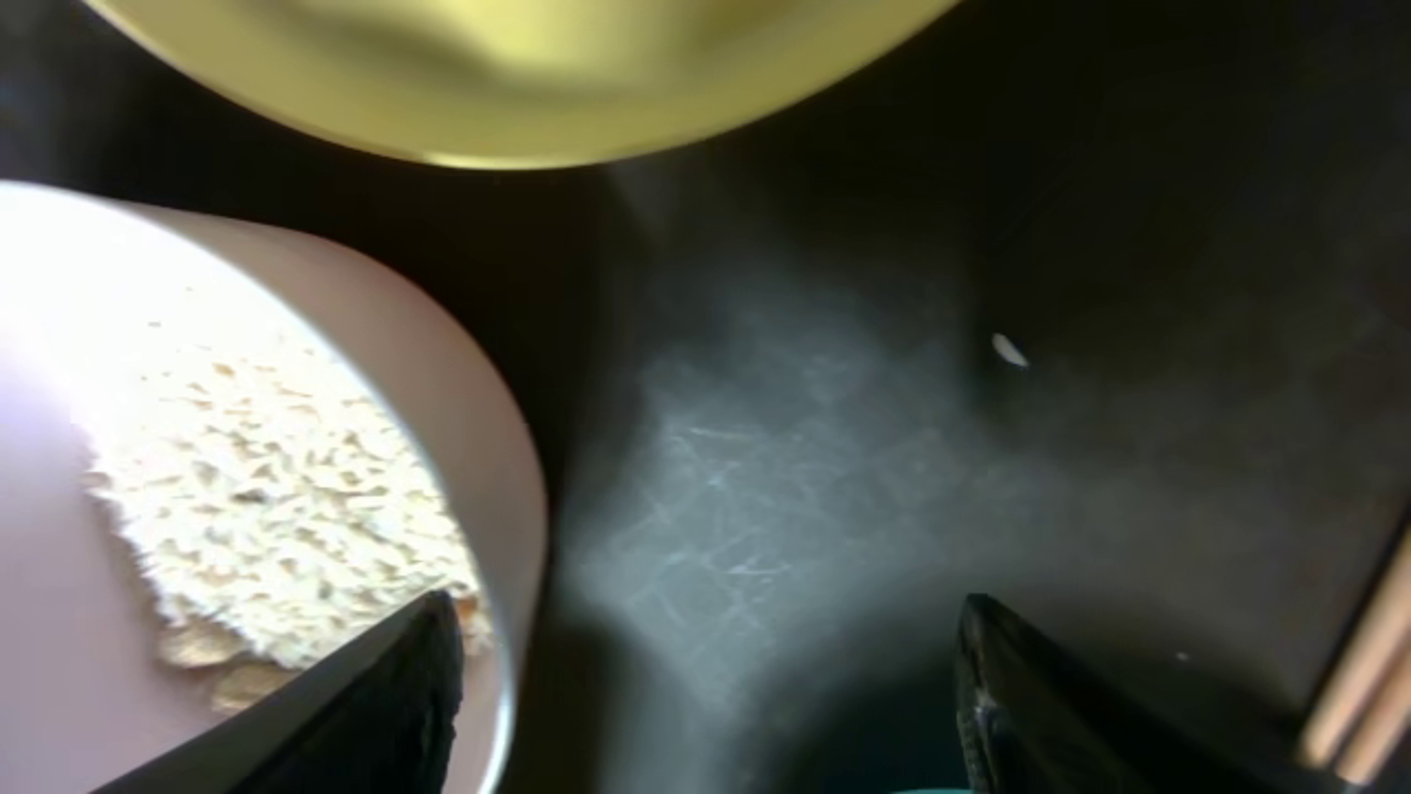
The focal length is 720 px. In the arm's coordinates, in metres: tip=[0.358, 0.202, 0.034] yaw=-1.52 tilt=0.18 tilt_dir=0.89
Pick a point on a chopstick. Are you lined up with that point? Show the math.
Chopstick: pixel (1363, 702)
Going straight down, the gripper lands at: (730, 510)
Offset right in the image ≈ 0.112 m
Offset up in the image ≈ -0.027 m
Image right, in the arm's axes = (cos(yaw), sin(yaw)) = (cos(-1.52), sin(-1.52)) = (0.051, -0.999)
Image up, in the arm's axes = (-sin(yaw), cos(yaw)) = (0.999, 0.051)
Move = offset right × image right + offset up × image up = 0.112 × (0.051, -0.999) + (-0.027) × (0.999, 0.051) = (-0.021, -0.113) m
Goal = tip + move = (0.358, 0.202) + (-0.021, -0.113) = (0.337, 0.089) m
Length of the move = √((-0.021)² + (-0.113)²) = 0.115 m
Lined up (within 0.02 m)? 0.115 ≥ 0.02, so no
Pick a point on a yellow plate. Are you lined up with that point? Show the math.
Yellow plate: pixel (472, 84)
Going straight down, the gripper lands at: (730, 510)
Offset right in the image ≈ -0.040 m
Offset up in the image ≈ 0.074 m
Image right, in the arm's axes = (cos(yaw), sin(yaw)) = (cos(-1.52), sin(-1.52)) = (0.051, -0.999)
Image up, in the arm's axes = (-sin(yaw), cos(yaw)) = (0.999, 0.051)
Move = offset right × image right + offset up × image up = -0.040 × (0.051, -0.999) + 0.074 × (0.999, 0.051) = (0.072, 0.044) m
Goal = tip + move = (0.358, 0.202) + (0.072, 0.044) = (0.430, 0.246) m
Length of the move = √(0.072² + 0.044²) = 0.084 m
Lined up (within 0.02 m)? 0.084 ≥ 0.02, so no
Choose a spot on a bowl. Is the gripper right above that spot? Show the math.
Bowl: pixel (100, 709)
Going straight down, the gripper lands at: (730, 510)
Offset right in the image ≈ -0.117 m
Offset up in the image ≈ -0.036 m
Image right, in the arm's axes = (cos(yaw), sin(yaw)) = (cos(-1.52), sin(-1.52)) = (0.051, -0.999)
Image up, in the arm's axes = (-sin(yaw), cos(yaw)) = (0.999, 0.051)
Move = offset right × image right + offset up × image up = -0.117 × (0.051, -0.999) + (-0.036) × (0.999, 0.051) = (-0.042, 0.115) m
Goal = tip + move = (0.358, 0.202) + (-0.042, 0.115) = (0.316, 0.317) m
Length of the move = √((-0.042)² + 0.115²) = 0.122 m
Lined up (within 0.02 m)? 0.122 ≥ 0.02, so no
